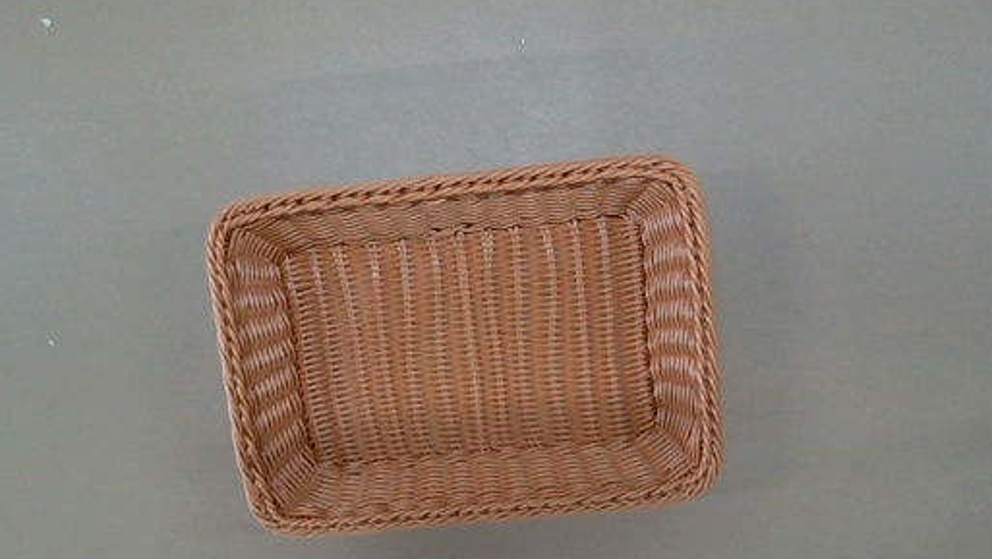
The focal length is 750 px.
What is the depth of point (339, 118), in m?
0.56
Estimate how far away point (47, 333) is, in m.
0.59
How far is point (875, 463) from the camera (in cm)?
59.2
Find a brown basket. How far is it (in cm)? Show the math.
Location: (461, 186)
Opposite edges: (223, 372), (714, 324)
Size in pixels = √((714 - 223)² + (372 - 324)²) = 493 px
Physical size ≈ 33.4 cm
Depth = focal length × physical size / size in pixels = 750 × 33.4 / 493 = 50.8 cm
